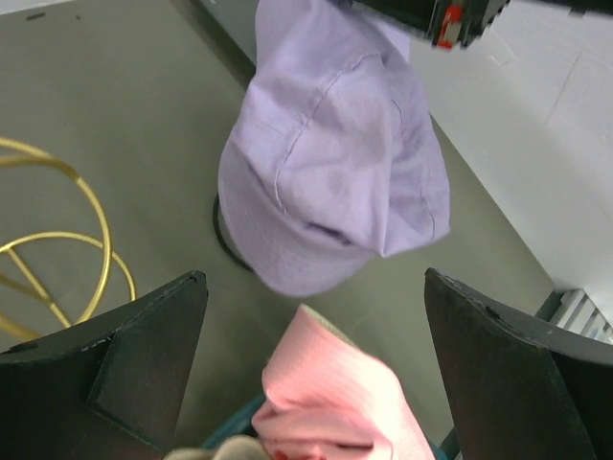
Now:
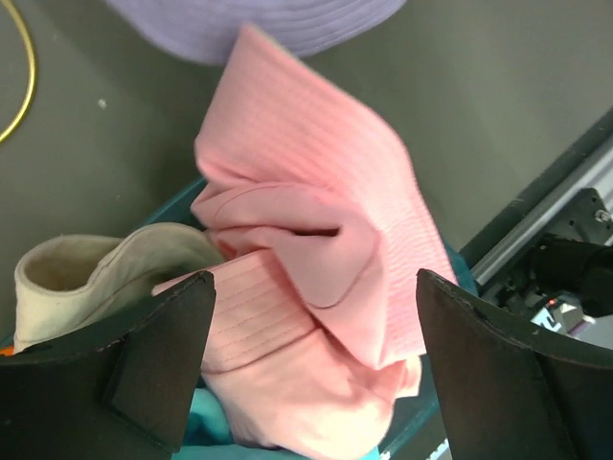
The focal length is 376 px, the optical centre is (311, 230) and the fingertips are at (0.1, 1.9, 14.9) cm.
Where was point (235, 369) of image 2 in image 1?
out of view
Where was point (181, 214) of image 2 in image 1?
[243, 427]
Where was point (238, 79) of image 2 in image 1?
[296, 341]
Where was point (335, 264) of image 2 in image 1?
out of view
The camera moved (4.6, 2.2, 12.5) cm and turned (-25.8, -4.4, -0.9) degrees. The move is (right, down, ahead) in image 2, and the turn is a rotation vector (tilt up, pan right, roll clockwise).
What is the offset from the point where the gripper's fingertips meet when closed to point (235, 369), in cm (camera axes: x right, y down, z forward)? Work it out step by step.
In image 1: out of view, so can't triangulate
Depth by eye ≈ 17.4 cm
Right of the camera = (x - centre x) * depth / focal length = (235 - 311) * 17.4 / 376 = -3.5 cm
Down from the camera = (y - centre y) * depth / focal length = (369 - 230) * 17.4 / 376 = 6.4 cm
Offset = (right, down, depth) - fingertips = (-3.5, 6.4, 17.4) - (0.1, 1.9, 14.9) = (-3.6, 4.5, 2.5) cm
Between the fingers? no
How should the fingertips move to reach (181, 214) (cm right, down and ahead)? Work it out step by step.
In image 1: (243, 427)
Lens distortion: small
Without the rotation = (243, 427) rotated by (25.8, 4.4, 0.9) degrees = (277, 240)
Disparity in x = 277 - 181 = 96 px
Pixels from centre = 277 - 311 = -34 px
Depth = (focal length * move right - pixels from centre * move ahead) / disparity = (376 * 4.6 - (-34) * 12.5) / 96 = (1729.6 - (-425)) / 96 = 2154.6 / 96 = 22.4 cm
Right of the camera = (x - centre x) * depth / focal length = (181 - 311) * 22.4 / 376 = -7.7 cm
Down from the camera = (y - centre y) * depth / focal length = (214 - 230) * 22.4 / 376 = -1.0 cm
Offset = (right, down, depth) - fingertips = (-7.7, -1.0, 22.4) - (0.1, 1.9, 14.9) = (-7.8, -2.9, 7.5) cm
Between the fingers? no
